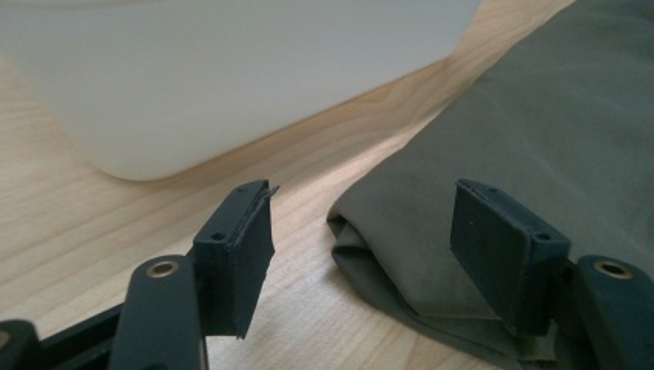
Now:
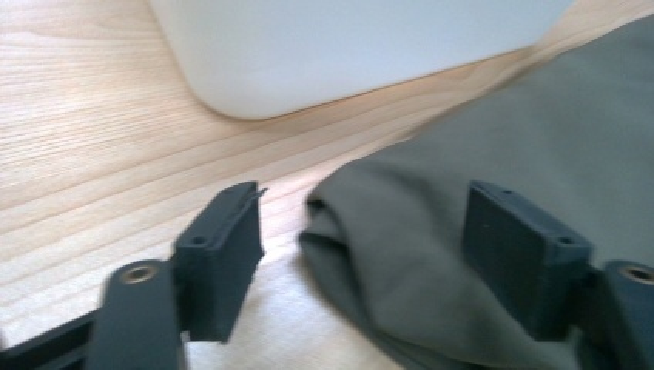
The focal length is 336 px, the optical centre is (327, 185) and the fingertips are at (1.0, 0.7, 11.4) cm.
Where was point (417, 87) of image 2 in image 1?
[332, 117]
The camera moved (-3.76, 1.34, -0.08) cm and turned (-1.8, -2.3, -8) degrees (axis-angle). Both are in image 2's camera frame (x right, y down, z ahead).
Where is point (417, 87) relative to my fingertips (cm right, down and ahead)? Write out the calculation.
In image 1: (332, 117)
Lens distortion: small
Corrected for the turn = (332, 117) rotated by (1.8, 2.3, 8) degrees = (356, 108)
Shift in x = 356 − 417 = -61 px
Pixels from centre = 356 − 327 = 29 px
Depth = (focal length × move right − pixels from centre × move ahead) / shift = (336 × (-3.76) − 29 × (-0.08)) / (-61) = (-1263.36 − (-2.32)) / (-61) = -1261.04 / (-61) = 20.7 cm
Right of the camera = (x − centre x) × depth / focal length = (417 − 327) × 20.7 / 336 = 5.5 cm
Down from the camera = (y − centre y) × depth / focal length = (87 − 185) × 20.7 / 336 = -6.0 cm
From the fingertips = (right, down, depth) − fingertips = (5.5, -6.0, 20.7) − (1.0, 0.7, 11.4) = (4.5, -6.7, 9.3) cm
Between the fingers? no
